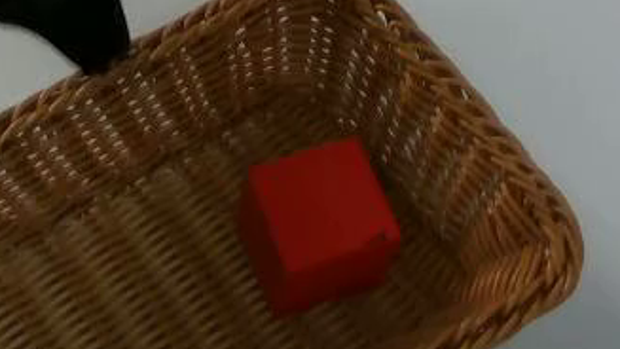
The cube — depth?

Approximately 46.8 cm

Check whether the cube measures more than 14 cm from side to side. (Y/N)

N

